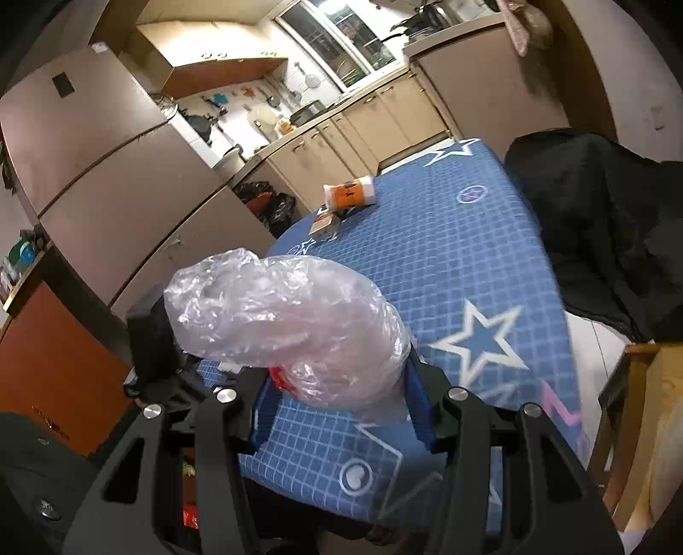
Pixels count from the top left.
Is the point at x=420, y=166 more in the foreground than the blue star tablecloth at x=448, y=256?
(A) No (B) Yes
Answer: (A) No
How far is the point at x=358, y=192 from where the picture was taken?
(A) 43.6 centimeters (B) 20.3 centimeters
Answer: (A) 43.6 centimeters
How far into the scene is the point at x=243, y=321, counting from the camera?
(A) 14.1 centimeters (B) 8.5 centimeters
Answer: (B) 8.5 centimeters
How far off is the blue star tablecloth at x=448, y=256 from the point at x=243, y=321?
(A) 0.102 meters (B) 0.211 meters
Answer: (B) 0.211 meters
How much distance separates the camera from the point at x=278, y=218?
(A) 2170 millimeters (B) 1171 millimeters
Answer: (B) 1171 millimeters
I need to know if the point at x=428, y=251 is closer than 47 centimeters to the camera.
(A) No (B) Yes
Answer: (B) Yes
